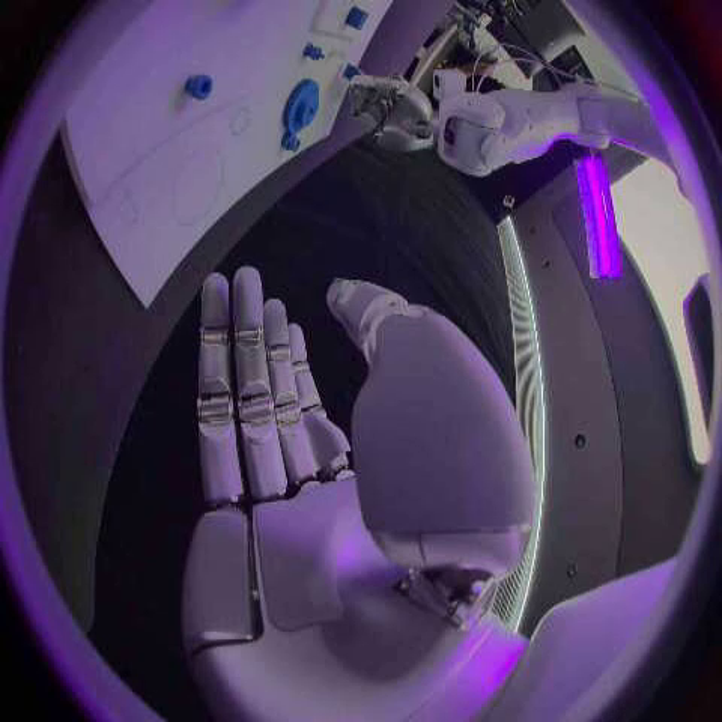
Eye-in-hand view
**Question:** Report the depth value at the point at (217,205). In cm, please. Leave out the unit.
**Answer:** 16.9

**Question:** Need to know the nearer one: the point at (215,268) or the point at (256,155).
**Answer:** point at (256,155)

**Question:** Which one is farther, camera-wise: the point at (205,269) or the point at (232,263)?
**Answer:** point at (232,263)

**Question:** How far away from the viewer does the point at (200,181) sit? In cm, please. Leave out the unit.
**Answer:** 12.5

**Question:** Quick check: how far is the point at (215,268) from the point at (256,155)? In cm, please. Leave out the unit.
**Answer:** 14.6

